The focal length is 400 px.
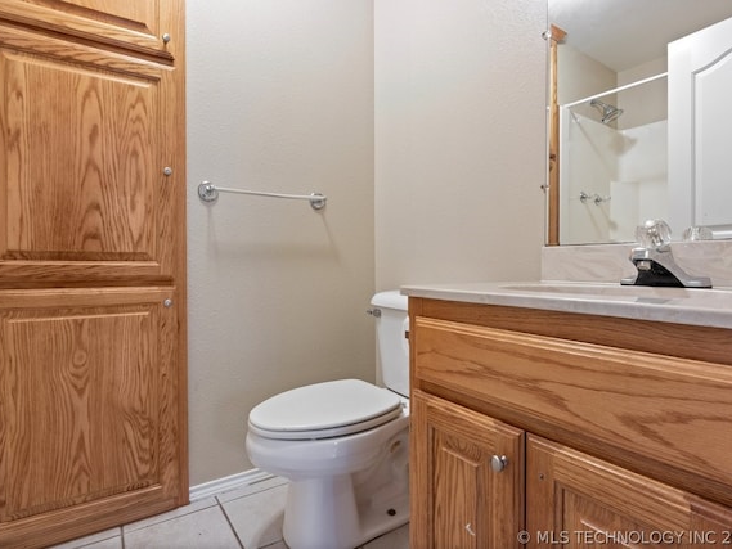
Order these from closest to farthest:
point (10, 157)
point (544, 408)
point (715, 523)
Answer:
point (715, 523), point (544, 408), point (10, 157)

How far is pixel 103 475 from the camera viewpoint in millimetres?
1229

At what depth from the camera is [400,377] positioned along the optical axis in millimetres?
1402

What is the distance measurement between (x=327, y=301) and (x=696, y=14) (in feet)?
4.57

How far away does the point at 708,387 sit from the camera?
1.53ft

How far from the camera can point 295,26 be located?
1.61 m

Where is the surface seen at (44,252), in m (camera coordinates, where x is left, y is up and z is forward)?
(0.95, 0.06, 1.15)

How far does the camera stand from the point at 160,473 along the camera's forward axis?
1325 millimetres

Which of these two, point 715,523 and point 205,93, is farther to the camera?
point 205,93

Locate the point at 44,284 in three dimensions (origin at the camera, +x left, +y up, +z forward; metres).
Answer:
(0.95, -0.03, 1.16)

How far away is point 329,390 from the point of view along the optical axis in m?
1.34

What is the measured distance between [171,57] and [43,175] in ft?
1.85

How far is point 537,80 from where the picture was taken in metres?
1.21

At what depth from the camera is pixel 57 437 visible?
1.16m

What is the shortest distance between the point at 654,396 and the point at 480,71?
46.7 inches

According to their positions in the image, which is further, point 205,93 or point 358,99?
point 358,99

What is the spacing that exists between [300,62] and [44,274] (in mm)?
1196

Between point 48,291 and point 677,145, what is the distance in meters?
1.71

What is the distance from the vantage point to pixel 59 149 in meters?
1.16

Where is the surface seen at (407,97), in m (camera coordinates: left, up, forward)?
(-0.17, 0.73, 1.66)

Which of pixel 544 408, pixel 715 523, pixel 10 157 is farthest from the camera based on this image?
pixel 10 157

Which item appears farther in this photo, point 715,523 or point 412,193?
point 412,193

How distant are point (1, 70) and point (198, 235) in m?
0.68
